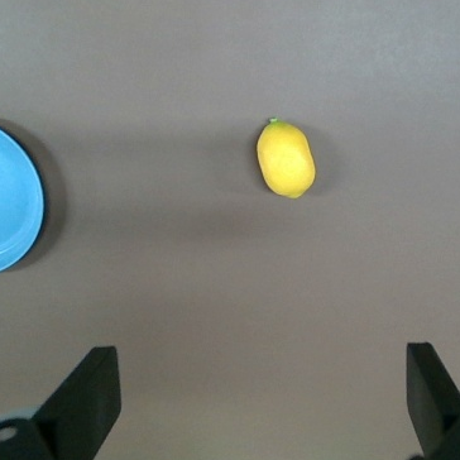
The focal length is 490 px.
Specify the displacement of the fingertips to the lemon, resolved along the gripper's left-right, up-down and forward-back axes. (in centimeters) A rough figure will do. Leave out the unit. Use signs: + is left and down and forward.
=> 0, -4, 38
